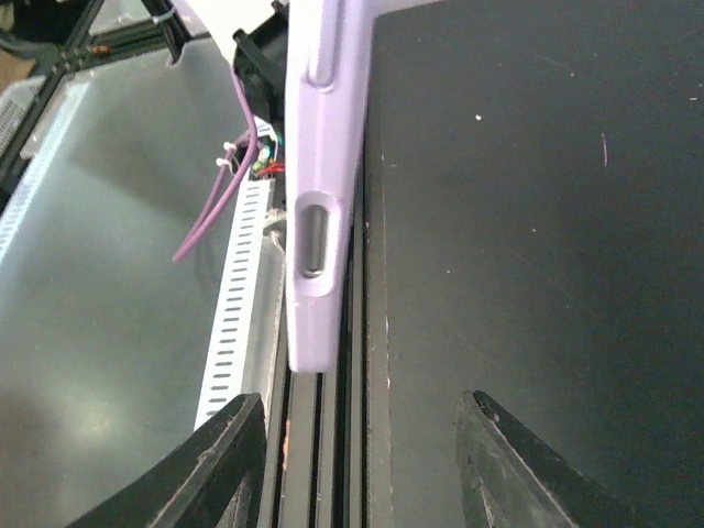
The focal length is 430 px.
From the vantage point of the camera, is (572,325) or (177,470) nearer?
(177,470)

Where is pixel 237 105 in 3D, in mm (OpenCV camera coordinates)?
(-153, -221, 593)

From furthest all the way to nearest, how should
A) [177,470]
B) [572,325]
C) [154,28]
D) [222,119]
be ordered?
[154,28] > [222,119] > [572,325] > [177,470]

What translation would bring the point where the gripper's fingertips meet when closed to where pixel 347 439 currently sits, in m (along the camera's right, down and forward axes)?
(-0.003, 0.105, 0.246)

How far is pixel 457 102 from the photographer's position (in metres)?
0.494

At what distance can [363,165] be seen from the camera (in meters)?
0.489

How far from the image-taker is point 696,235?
13.73 inches

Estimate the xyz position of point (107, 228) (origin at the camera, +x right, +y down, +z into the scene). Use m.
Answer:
(-0.303, -0.047, 0.538)

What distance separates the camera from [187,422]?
1.244ft

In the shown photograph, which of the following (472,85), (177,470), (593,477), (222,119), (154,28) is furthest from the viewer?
(154,28)

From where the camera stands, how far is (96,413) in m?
0.407

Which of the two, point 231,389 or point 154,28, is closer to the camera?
point 231,389

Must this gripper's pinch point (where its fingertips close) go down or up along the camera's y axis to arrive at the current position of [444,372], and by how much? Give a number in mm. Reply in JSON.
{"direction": "down", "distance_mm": 53}

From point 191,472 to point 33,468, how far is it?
45.2 cm

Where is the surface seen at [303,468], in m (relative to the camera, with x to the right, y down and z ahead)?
(-0.035, 0.160, 0.338)

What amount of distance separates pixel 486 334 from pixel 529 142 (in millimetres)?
216

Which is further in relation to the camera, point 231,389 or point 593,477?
point 231,389

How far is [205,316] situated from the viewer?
43.2cm

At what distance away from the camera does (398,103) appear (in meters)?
0.518

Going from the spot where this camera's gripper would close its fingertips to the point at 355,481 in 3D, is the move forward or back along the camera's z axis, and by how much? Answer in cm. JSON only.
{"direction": "forward", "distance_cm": 22.9}

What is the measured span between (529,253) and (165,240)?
392 millimetres

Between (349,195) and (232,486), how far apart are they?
0.061m

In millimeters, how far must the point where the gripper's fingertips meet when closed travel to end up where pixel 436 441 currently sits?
256

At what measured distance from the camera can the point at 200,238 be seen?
0.487m

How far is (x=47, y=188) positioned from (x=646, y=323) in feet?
2.426

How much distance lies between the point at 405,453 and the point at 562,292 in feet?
0.599

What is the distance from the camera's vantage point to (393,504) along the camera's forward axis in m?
0.309
